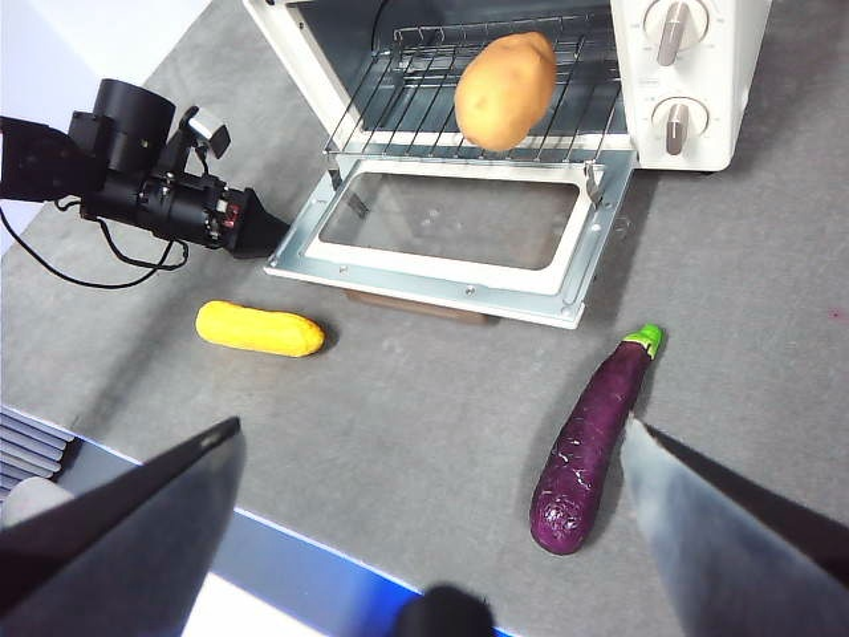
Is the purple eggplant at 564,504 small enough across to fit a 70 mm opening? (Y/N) Y.
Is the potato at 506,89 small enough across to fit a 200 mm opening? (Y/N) Y.
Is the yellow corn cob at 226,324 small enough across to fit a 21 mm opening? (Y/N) N.
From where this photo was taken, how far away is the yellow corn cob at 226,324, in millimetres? About 535 mm.
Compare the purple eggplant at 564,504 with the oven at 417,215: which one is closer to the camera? The purple eggplant.
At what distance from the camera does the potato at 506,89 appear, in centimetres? About 43.0 cm.
